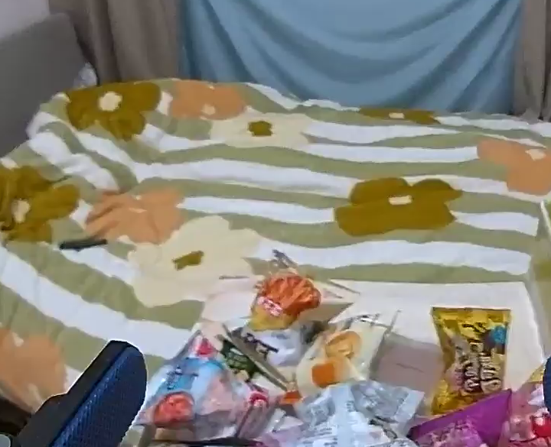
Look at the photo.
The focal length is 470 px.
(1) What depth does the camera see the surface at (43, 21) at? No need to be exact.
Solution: 145 cm.
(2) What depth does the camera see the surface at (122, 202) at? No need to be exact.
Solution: 117 cm.
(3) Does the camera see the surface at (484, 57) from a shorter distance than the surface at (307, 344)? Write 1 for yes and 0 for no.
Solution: 0
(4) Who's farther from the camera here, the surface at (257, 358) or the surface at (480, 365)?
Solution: The surface at (257, 358).
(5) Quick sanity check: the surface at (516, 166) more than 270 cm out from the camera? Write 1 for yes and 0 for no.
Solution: 0
